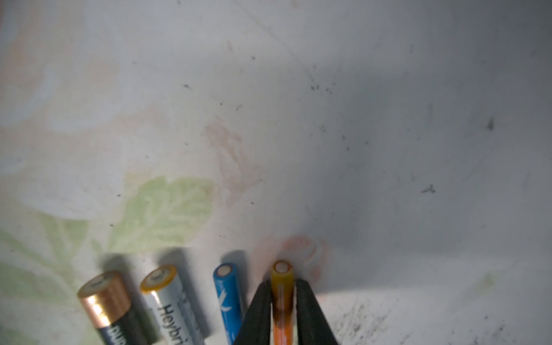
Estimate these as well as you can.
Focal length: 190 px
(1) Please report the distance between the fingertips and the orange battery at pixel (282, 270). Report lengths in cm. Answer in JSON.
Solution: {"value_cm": 1.6}
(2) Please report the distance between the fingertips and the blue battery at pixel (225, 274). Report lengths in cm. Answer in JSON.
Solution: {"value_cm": 2.8}
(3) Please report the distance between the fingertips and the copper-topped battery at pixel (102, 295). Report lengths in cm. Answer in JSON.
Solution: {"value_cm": 7.5}
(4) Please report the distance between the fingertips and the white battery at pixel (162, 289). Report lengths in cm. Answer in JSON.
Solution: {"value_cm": 5.1}
